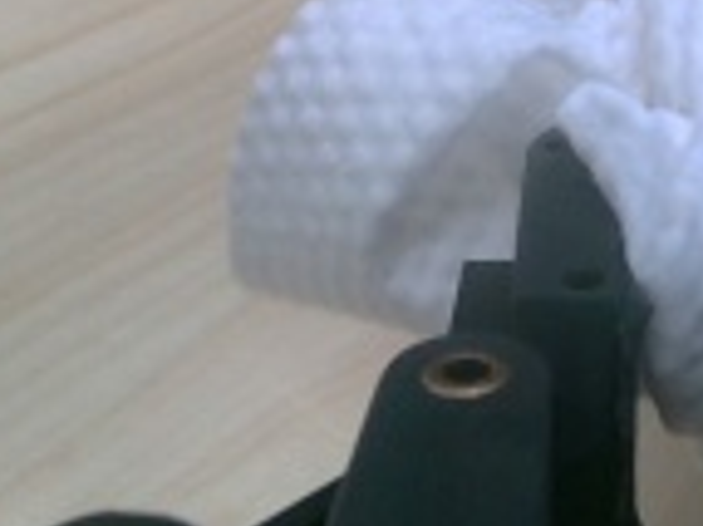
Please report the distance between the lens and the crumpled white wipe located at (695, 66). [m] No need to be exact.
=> 0.10
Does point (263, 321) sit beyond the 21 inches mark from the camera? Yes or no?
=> no
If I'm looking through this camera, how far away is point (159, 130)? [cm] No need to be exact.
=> 25
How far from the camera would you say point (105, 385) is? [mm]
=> 222
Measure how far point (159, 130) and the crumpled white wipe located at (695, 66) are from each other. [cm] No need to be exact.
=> 17
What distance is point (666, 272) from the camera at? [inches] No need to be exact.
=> 3
